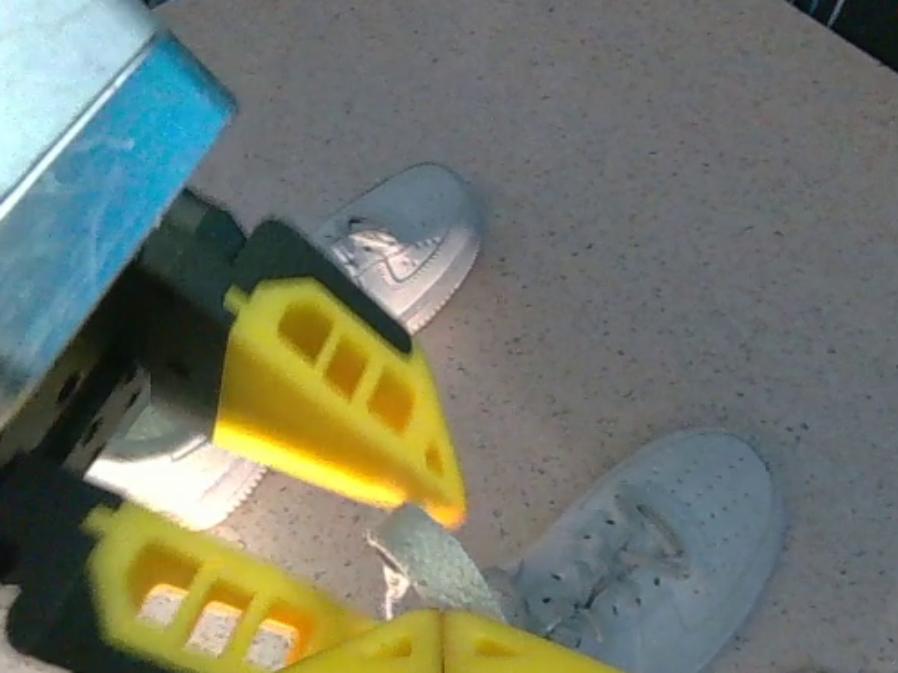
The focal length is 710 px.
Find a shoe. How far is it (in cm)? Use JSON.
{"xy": [646, 575], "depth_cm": 30.4}
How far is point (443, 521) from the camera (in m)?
0.156
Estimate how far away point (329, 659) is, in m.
0.076
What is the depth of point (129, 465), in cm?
32.4
